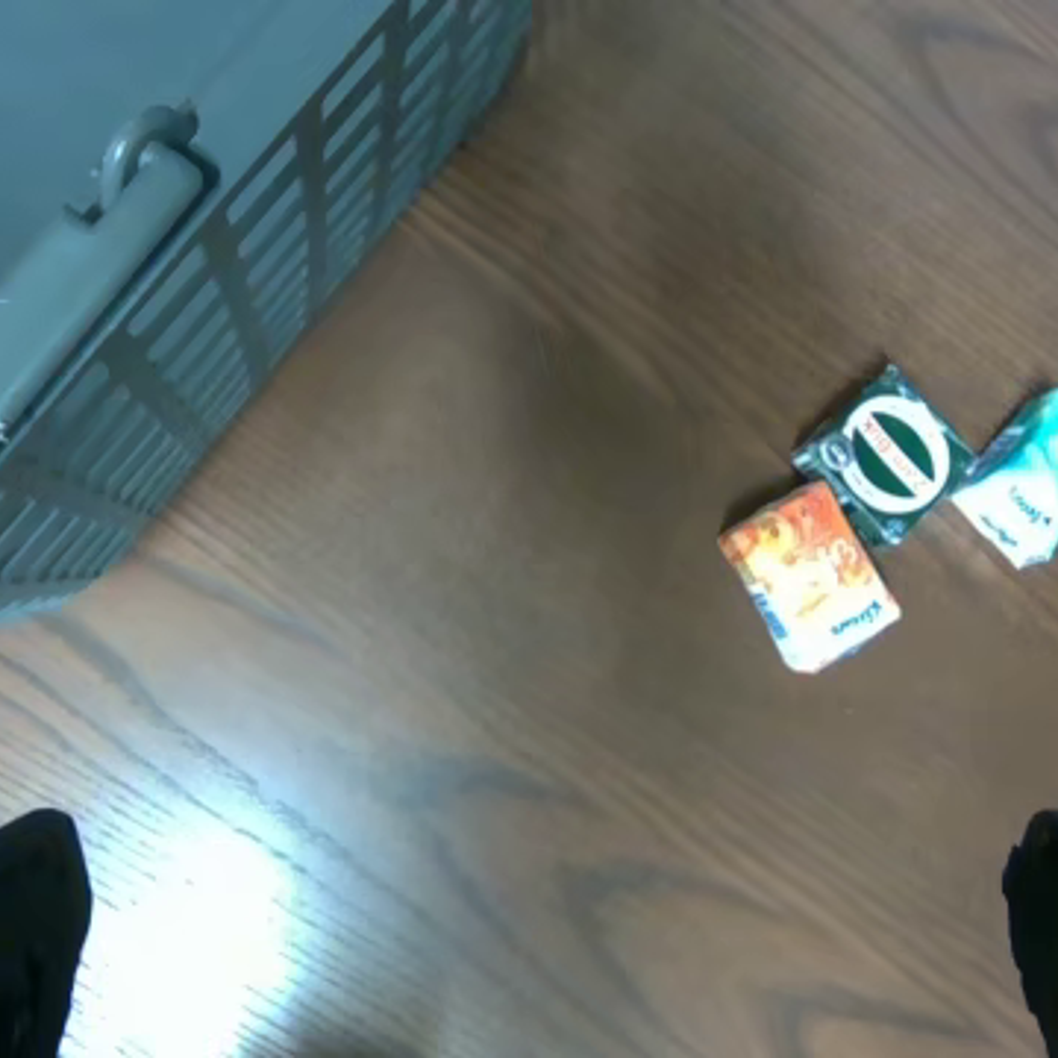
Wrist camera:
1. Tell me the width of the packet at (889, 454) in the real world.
Close to 62 millimeters.
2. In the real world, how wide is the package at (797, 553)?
That'd be about 55 millimeters.
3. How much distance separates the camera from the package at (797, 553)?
I'd estimate 429 millimeters.
